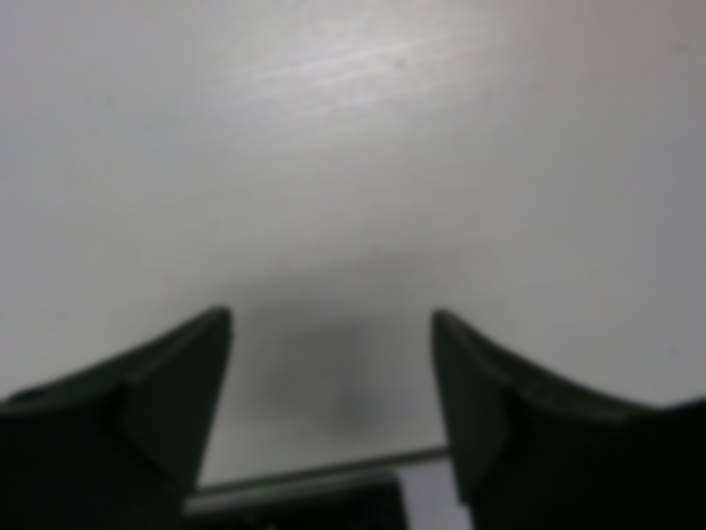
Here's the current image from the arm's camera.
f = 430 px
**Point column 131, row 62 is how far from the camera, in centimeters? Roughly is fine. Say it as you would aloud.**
twenty-two centimetres

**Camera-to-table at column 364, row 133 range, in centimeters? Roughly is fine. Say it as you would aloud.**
twenty-three centimetres

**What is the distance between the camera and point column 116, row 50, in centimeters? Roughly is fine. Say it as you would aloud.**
twenty-two centimetres

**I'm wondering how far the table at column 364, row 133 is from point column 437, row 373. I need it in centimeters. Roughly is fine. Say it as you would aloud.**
fourteen centimetres

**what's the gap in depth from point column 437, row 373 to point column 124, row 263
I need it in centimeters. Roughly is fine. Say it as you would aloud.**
eleven centimetres

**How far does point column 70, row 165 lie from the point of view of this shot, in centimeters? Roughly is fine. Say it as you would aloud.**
twenty-three centimetres

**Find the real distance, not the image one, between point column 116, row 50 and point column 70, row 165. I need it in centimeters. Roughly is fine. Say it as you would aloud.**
seven centimetres

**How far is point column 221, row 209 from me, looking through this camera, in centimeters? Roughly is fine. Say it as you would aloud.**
twenty-four centimetres

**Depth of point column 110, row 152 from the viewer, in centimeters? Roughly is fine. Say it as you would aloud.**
twenty-three centimetres

